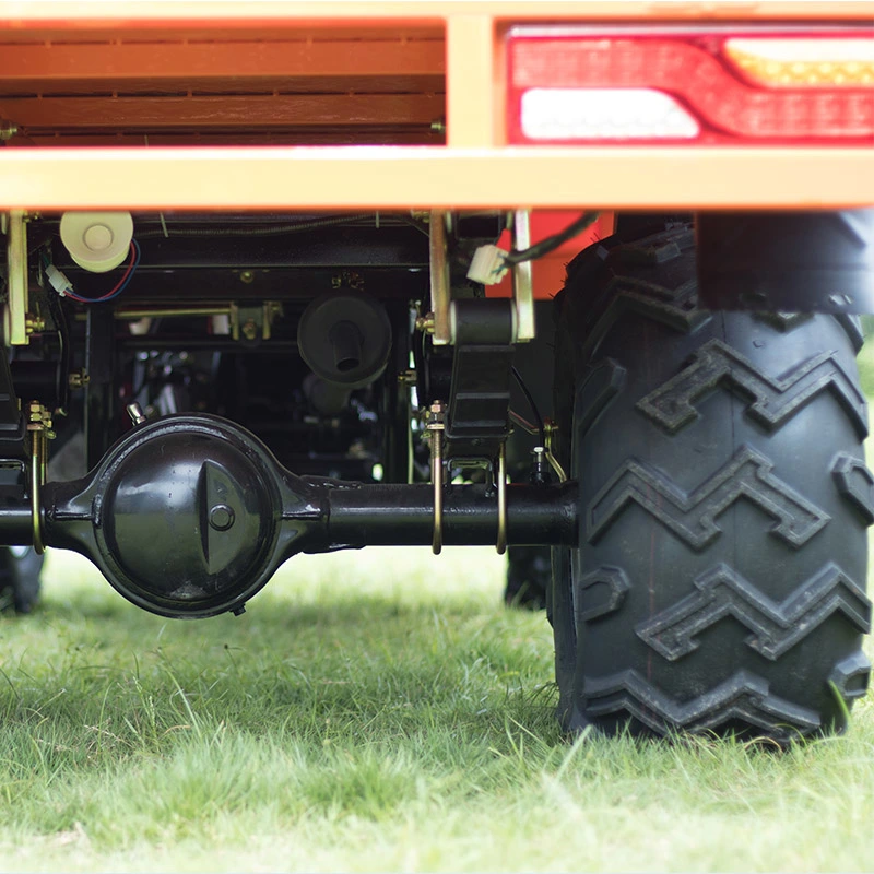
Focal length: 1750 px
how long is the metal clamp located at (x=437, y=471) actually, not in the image About 0.5 ft
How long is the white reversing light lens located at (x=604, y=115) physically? About 0.4 ft
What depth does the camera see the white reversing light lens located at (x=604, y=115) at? About 4.1 ft
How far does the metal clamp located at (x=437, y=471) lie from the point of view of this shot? About 5.2 ft
